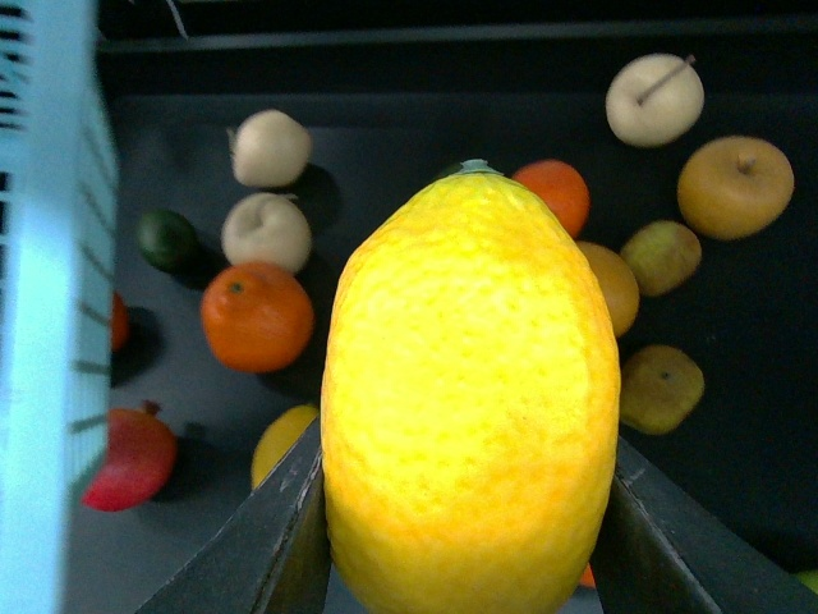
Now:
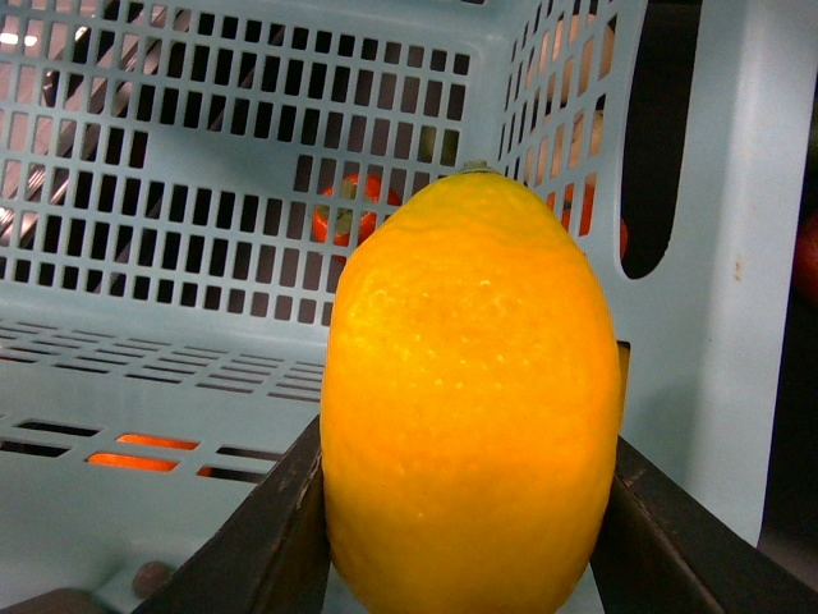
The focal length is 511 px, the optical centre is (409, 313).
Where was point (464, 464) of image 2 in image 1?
moved
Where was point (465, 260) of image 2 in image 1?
moved
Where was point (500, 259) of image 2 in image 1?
moved
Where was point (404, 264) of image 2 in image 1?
moved
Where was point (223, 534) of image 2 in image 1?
on the gripper
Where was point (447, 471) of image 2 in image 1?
moved
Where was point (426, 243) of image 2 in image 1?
moved
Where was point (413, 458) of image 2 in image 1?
moved
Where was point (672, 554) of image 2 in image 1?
on the gripper
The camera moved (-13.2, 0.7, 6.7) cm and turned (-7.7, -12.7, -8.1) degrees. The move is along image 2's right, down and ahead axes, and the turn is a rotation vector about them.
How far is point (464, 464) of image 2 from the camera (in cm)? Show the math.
Same point in image 1: it moved, so can't triangulate
Estimated depth ≈ 6.6 cm
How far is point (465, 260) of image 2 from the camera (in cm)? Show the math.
Same point in image 1: it moved, so can't triangulate
Estimated depth ≈ 7.0 cm
